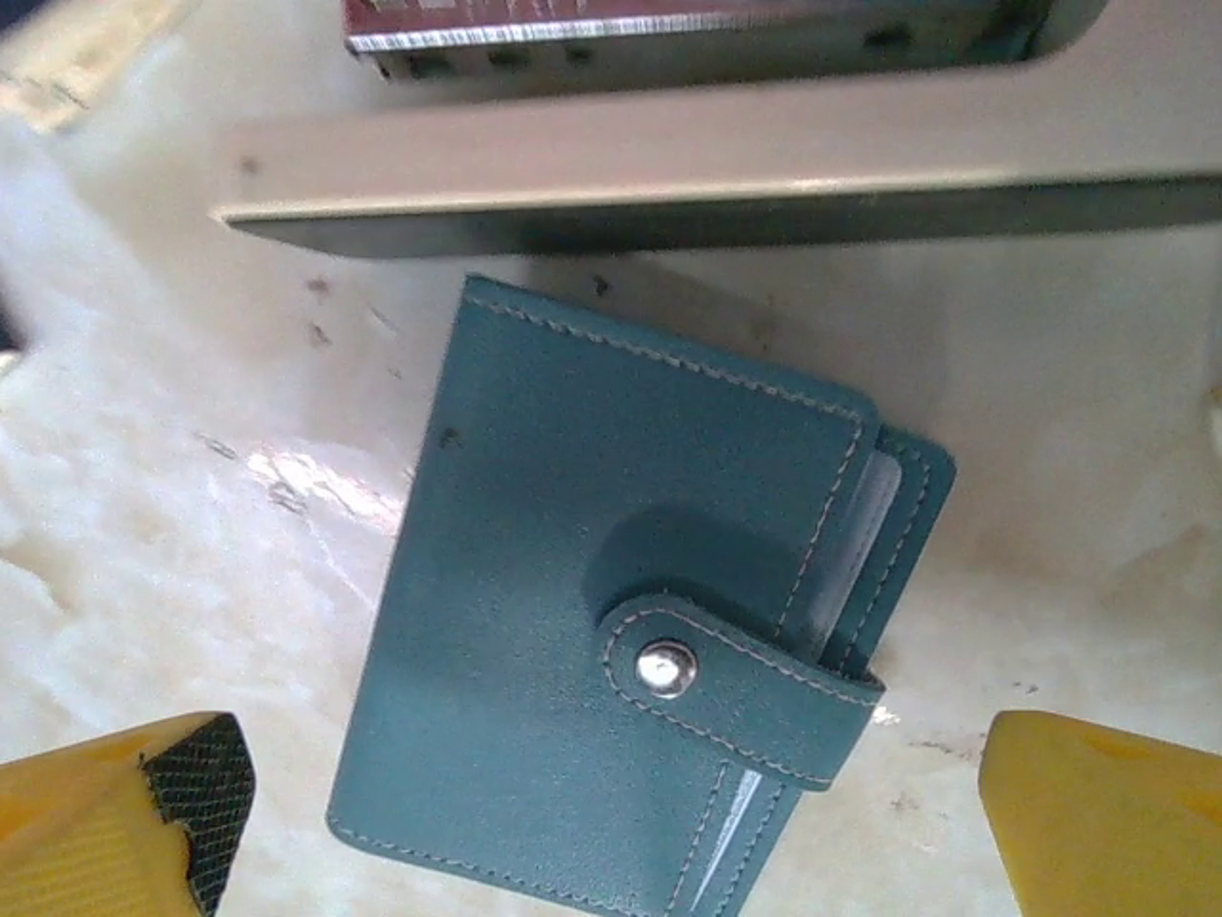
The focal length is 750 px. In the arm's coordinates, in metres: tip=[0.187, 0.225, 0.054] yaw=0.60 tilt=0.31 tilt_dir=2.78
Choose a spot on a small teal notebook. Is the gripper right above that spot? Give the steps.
Small teal notebook: at (611, 631)
Where the gripper would land: (641, 680)
Error right in the image ≈ -0.004 m
Error up in the image ≈ 0.008 m
Image right, in the arm's axes = (cos(yaw), sin(yaw)) = (cos(0.60), sin(0.60)) = (0.825, 0.565)
Image up, in the arm's axes = (-sin(yaw), cos(yaw)) = (-0.565, 0.825)
Move = error right × image right + error up × image up = -0.004 × (0.825, 0.565) + 0.008 × (-0.565, 0.825) = (-0.008, 0.004) m
New position = tip + move = (0.187, 0.225) + (-0.008, 0.004) = (0.179, 0.229) m
Distance to move = √((-0.008)² + 0.004²) = 0.009 m
Lined up (within 0.02 m)? 0.009 < 0.02, so yes
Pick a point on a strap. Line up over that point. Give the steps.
Strap: at (736, 669)
Where the gripper would land: (641, 680)
Error right in the image ≈ 0.014 m
Error up in the image ≈ 0.003 m
Image right, in the arm's axes = (cos(yaw), sin(yaw)) = (cos(0.60), sin(0.60)) = (0.825, 0.565)
Image up, in the arm's axes = (-sin(yaw), cos(yaw)) = (-0.565, 0.825)
Move = error right × image right + error up × image up = 0.014 × (0.825, 0.565) + 0.003 × (-0.565, 0.825) = (0.010, 0.010) m
New position = tip + move = (0.187, 0.225) + (0.010, 0.010) = (0.197, 0.235) m
Distance to move = √(0.010² + 0.010²) = 0.014 m
Lined up before moving (within 0.02 m)? 0.014 < 0.02, so yes
